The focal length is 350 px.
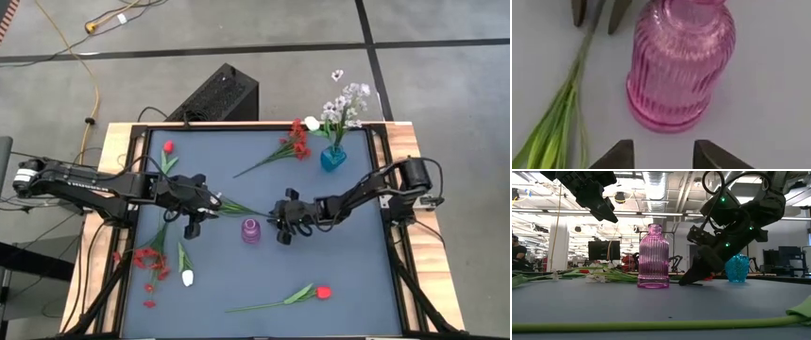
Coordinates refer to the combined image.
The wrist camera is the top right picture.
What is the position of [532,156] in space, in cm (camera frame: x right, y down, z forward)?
(-9.2, 5.1, 23.8)

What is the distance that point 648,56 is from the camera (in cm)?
21.0

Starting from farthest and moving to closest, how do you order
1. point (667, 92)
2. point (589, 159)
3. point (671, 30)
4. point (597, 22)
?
1. point (597, 22)
2. point (589, 159)
3. point (667, 92)
4. point (671, 30)

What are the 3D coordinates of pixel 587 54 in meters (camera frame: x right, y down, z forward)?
(-0.064, -0.025, 0.297)

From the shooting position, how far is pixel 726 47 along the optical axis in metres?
0.208

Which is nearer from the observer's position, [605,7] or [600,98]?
[600,98]

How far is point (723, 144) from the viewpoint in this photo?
277mm

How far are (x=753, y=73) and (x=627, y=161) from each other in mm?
242

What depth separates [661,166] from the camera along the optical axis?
0.262m

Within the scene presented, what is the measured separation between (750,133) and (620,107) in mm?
106

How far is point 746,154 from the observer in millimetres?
277

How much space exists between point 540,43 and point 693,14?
6.31 inches

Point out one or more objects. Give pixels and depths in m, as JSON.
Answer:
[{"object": "pink vase", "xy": [682, 50], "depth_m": 0.201}]

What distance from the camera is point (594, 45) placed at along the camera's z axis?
30.2 centimetres

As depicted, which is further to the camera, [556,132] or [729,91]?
[729,91]

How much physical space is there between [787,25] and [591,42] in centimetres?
18.5

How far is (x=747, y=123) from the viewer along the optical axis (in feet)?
0.948

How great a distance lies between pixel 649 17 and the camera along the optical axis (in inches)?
8.07
